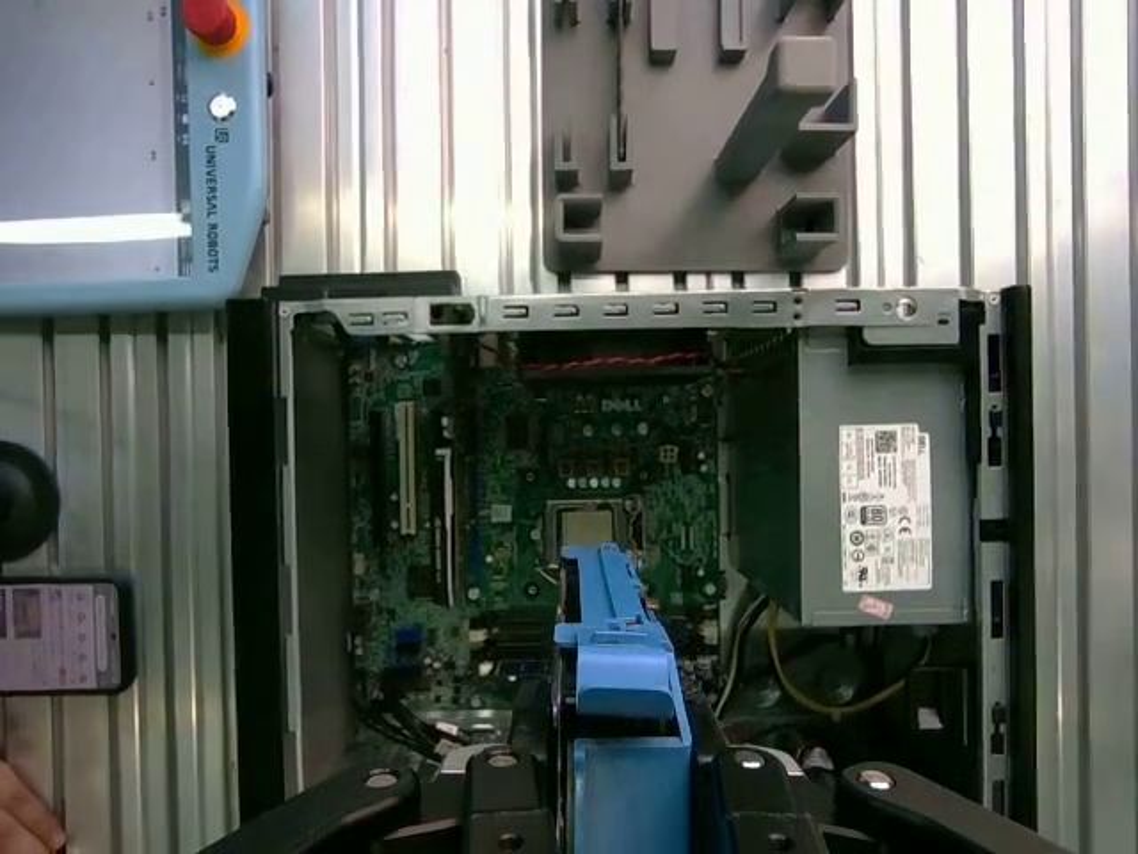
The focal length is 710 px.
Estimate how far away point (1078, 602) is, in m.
0.486
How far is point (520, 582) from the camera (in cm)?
46.6
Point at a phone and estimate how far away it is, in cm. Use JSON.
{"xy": [61, 634], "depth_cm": 47.0}
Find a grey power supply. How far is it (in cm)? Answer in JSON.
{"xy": [872, 483], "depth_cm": 32.6}
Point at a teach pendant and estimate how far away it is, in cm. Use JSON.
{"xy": [107, 162], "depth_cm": 44.8}
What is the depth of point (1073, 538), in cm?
48.6
